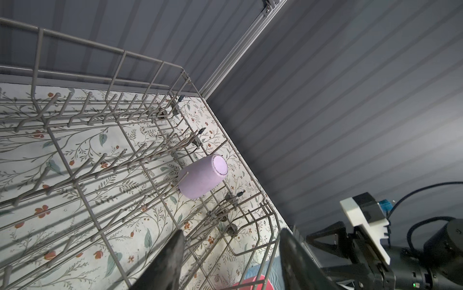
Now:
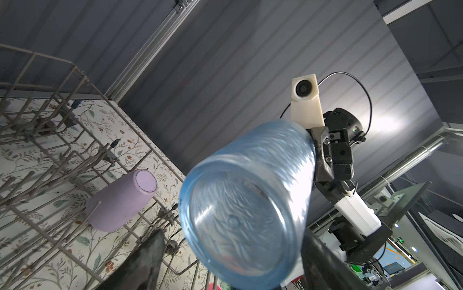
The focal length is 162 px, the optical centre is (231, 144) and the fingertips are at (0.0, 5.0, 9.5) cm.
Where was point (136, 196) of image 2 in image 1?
[211, 175]
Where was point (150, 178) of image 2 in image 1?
[224, 163]
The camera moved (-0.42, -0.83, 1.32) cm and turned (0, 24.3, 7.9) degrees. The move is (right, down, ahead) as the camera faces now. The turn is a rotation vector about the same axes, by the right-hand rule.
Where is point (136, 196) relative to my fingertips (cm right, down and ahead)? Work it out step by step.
Match in image 1: (211, 175)
Lens distortion: small
Corrected for the turn = (211, 175) rotated by (0, -24.3, -7.9) degrees = (138, 188)
Shift in y = 188 − 196 = -8 px, too small to triangulate
Depth by eye ≈ 27.9 cm
Right of the camera ≈ -16.4 cm
Down from the camera ≈ 8.3 cm
Offset = (right, down, depth) − fingertips = (-16.4, 8.3, 27.9) − (0.0, 5.0, 9.5) = (-16.4, 3.3, 18.4) cm
Between the fingers? no
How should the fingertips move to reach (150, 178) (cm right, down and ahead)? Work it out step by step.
Match in image 1: (224, 163)
Lens distortion: small
Corrected for the turn = (224, 163) rotated by (0, -24.3, -7.9) degrees = (153, 171)
Shift in y = 171 − 178 = -7 px, too small to triangulate
Depth by eye ≈ 31.1 cm
Right of the camera ≈ -15.5 cm
Down from the camera ≈ 6.1 cm
Offset = (right, down, depth) − fingertips = (-15.5, 6.1, 31.1) − (0.0, 5.0, 9.5) = (-15.5, 1.1, 21.6) cm
Between the fingers? no
